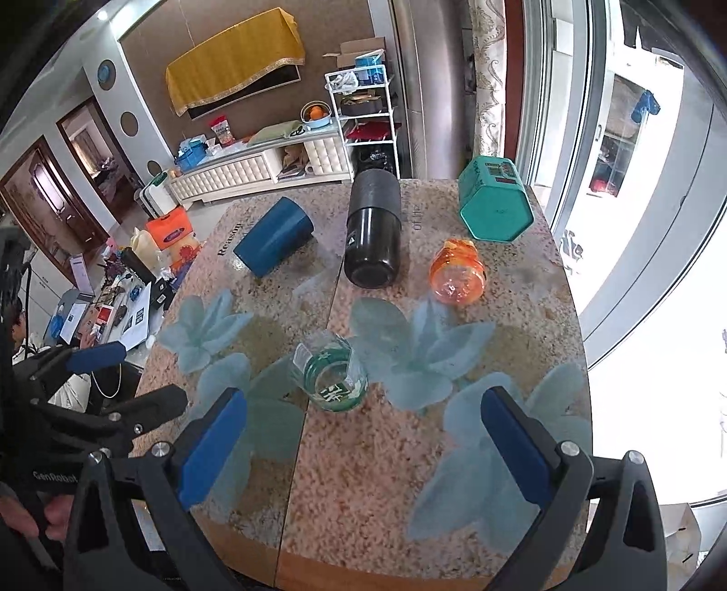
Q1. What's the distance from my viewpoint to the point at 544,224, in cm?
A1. 37.6 cm

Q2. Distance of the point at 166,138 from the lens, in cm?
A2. 175.8 cm

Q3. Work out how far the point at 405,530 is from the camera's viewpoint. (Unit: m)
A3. 0.203 m

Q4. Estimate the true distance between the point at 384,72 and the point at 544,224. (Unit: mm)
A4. 1277 mm

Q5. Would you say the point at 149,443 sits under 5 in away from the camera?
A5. No

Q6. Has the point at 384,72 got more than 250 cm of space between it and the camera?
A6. No

